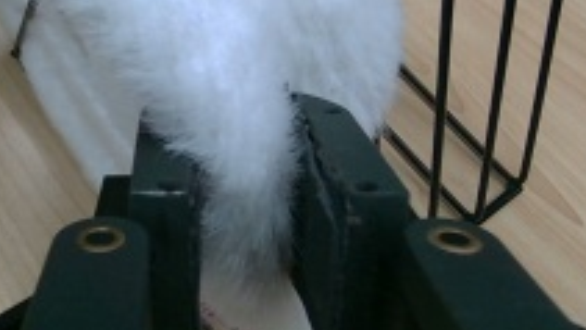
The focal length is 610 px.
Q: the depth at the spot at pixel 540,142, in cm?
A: 31.7 centimetres
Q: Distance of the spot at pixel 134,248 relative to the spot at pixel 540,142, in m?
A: 0.285 metres
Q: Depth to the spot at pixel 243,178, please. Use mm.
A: 94 millimetres
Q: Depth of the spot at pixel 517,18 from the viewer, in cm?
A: 34.9 centimetres
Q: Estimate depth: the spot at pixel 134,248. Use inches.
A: 2.6 inches
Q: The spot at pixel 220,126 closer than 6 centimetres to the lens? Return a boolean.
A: False
